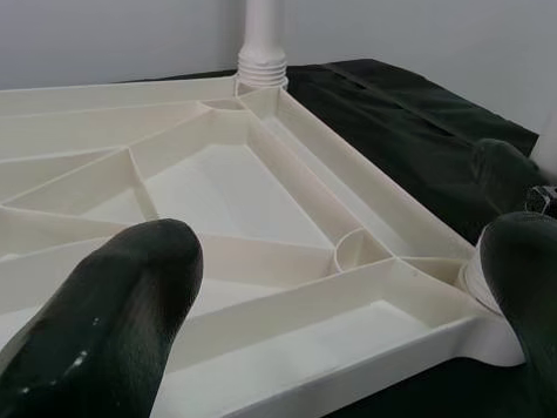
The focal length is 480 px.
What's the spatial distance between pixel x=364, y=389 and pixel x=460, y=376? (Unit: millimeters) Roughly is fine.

My estimate is 56 mm.

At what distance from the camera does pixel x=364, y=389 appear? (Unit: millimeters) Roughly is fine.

That's 226 mm.

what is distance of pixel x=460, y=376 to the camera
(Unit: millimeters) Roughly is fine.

That's 242 mm.

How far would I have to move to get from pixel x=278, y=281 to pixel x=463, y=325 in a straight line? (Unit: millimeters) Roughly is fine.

Estimated: 103 mm.

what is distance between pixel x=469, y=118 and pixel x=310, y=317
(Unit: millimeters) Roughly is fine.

About 377 mm, straight-line.

